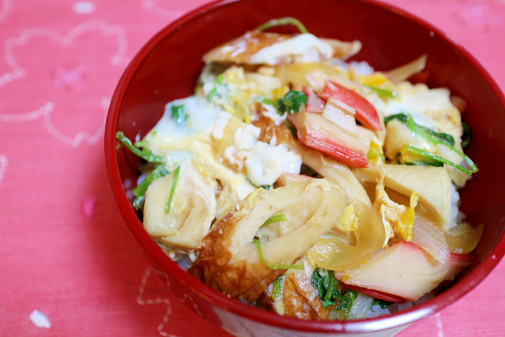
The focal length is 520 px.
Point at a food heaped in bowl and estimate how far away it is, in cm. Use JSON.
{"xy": [308, 179], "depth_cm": 15.9}
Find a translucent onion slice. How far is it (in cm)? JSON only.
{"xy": [348, 252], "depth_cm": 15.2}
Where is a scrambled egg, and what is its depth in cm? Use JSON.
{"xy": [394, 213], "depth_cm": 15.5}
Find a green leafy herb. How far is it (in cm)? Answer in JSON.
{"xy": [434, 141], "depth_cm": 17.5}
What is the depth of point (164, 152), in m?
0.173
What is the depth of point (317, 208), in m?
0.146
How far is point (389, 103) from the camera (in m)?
0.189
